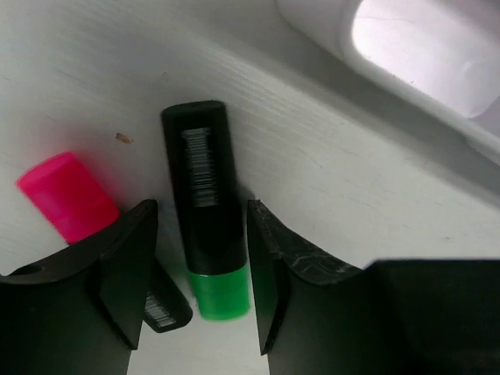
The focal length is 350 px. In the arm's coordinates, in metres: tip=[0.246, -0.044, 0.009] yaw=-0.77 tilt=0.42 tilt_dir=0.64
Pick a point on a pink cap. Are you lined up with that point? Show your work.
Pink cap: pixel (59, 186)
Where the gripper would land: (200, 206)
Offset right in the picture ~ -0.054 m
Offset up in the picture ~ 0.019 m
Picture right, in the arm's axes = (cos(yaw), sin(yaw)) = (cos(-0.77), sin(-0.77)) = (0.718, -0.696)
Picture up, in the arm's axes = (-sin(yaw), cos(yaw)) = (0.696, 0.718)
Move = offset right * picture right + offset up * picture up = -0.054 * (0.718, -0.696) + 0.019 * (0.696, 0.718) = (-0.026, 0.051) m
Target = tip + move = (0.246, -0.044) + (-0.026, 0.051) = (0.220, 0.007) m
Distance to move = sqrt((-0.026)**2 + 0.051**2) = 0.057 m
Lined up (within 0.02 m)? 0.057 >= 0.02, so no
